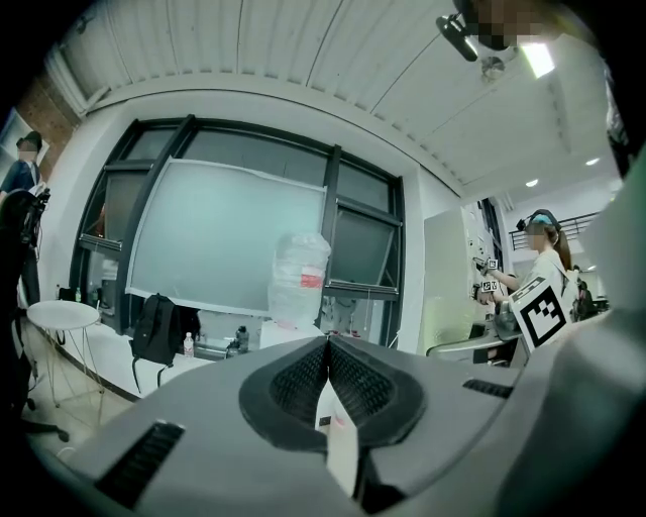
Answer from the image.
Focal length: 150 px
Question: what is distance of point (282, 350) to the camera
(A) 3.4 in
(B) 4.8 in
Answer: A

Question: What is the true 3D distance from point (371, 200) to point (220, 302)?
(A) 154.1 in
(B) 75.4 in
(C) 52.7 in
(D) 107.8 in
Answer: B

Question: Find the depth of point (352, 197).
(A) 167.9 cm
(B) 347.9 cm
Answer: A

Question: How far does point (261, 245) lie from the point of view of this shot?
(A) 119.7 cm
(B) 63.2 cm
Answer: A

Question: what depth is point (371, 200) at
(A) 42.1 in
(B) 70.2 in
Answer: B

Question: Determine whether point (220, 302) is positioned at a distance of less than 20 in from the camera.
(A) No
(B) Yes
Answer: A

